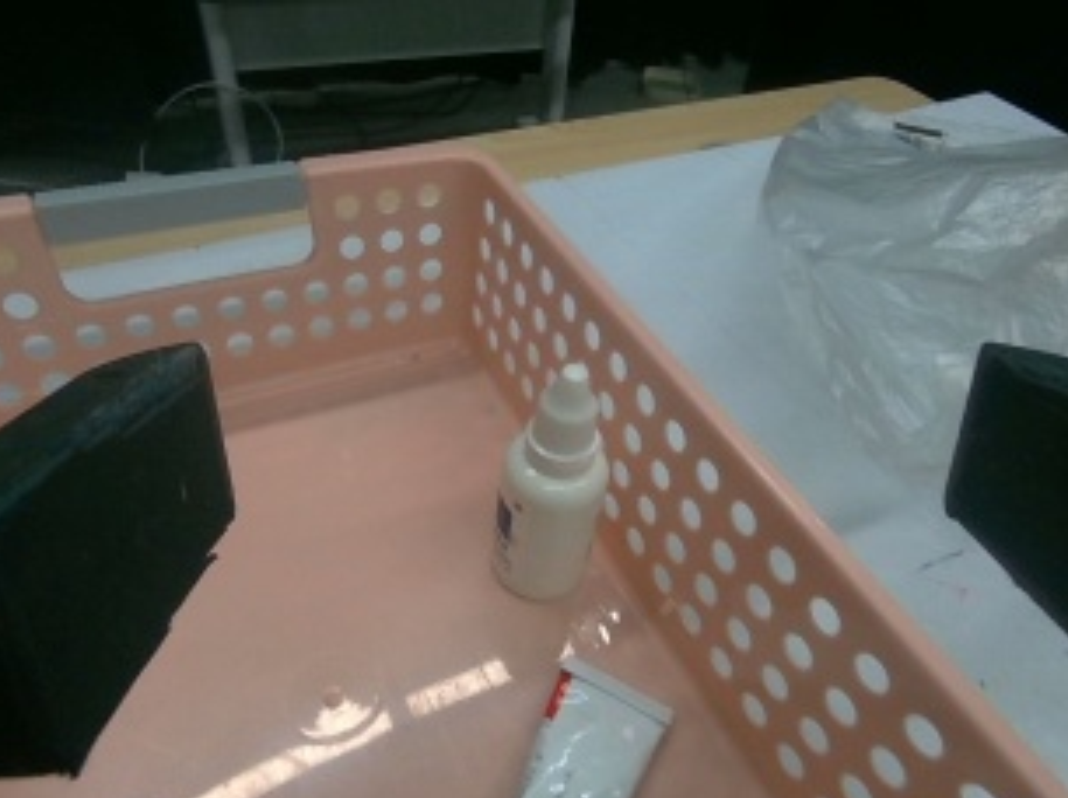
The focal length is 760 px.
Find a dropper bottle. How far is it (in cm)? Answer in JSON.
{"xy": [555, 491], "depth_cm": 20.8}
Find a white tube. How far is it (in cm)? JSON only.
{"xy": [590, 757], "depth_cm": 19.9}
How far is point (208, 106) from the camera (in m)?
1.546
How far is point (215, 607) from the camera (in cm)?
22.7
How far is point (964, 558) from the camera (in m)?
0.273
